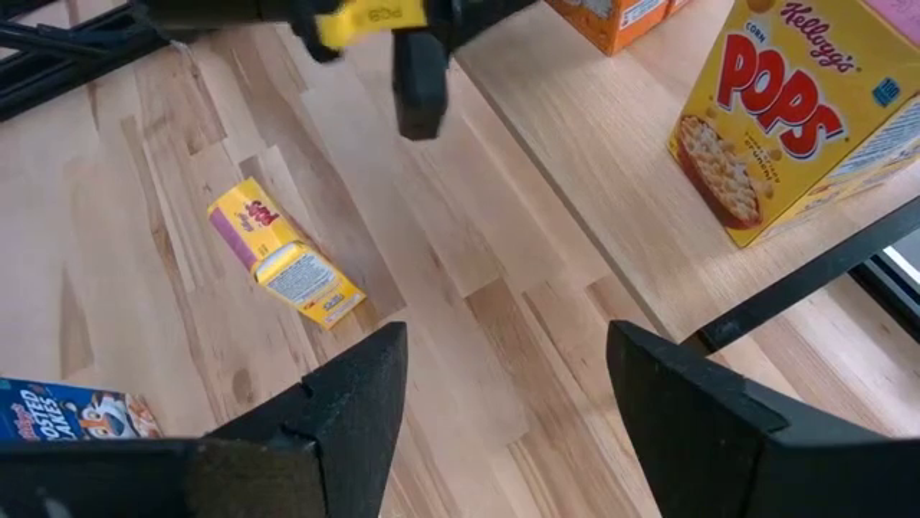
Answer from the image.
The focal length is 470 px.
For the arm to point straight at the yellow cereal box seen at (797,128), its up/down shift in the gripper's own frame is 0.04 meters up.
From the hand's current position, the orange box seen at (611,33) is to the right.
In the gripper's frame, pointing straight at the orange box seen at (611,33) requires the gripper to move up.
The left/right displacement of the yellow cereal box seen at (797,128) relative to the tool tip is 0.11 meters to the right.
